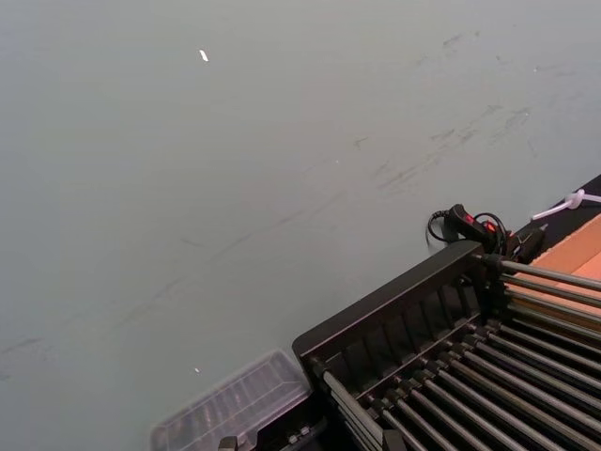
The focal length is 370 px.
Of point (497, 150) and point (296, 60), is the latter farther from the camera? Reply YES or NO.
NO
With point (229, 424) as zero, what's the depth of point (387, 137)?
That's about 6.8 centimetres.
Kindly provide the distance between point (497, 150) and point (58, 91).
Straight line: 52.8 centimetres.
Taking depth into account, what's the distance between point (229, 424) and point (188, 415)?
Estimated: 7.0 centimetres.
Camera-wise, point (21, 177) or point (188, 415), which is closer?
Should be point (21, 177).
So how far away from us is point (58, 91) in this picture?
Close to 32.6 centimetres.
